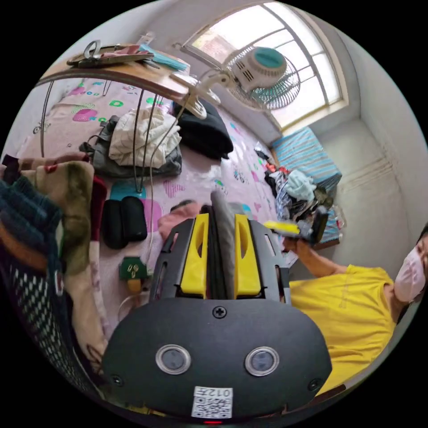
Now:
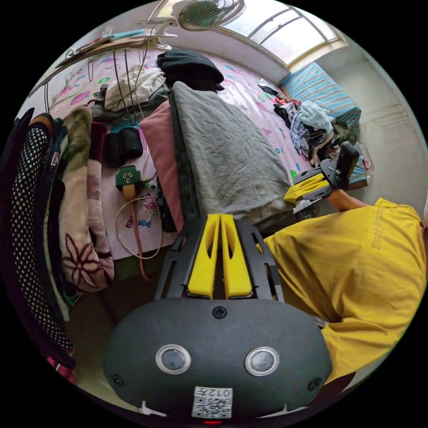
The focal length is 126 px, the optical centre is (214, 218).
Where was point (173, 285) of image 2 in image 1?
on the gripper
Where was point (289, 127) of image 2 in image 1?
[275, 196]
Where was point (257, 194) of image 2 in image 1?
hidden
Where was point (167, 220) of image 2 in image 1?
hidden
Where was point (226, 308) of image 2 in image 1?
on the gripper
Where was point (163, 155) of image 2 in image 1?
hidden
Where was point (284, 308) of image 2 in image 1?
on the gripper
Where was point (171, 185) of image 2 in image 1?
hidden
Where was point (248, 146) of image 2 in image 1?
hidden
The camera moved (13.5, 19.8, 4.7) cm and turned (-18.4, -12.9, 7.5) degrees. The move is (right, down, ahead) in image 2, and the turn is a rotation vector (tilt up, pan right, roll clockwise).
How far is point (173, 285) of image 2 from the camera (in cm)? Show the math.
Same point in image 1: it moves with the camera, so can't triangulate
Depth ~ 6.3 cm
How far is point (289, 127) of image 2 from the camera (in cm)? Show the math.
Same point in image 1: (275, 196)
Lens distortion: too large to triangulate
Depth ~ 98.8 cm
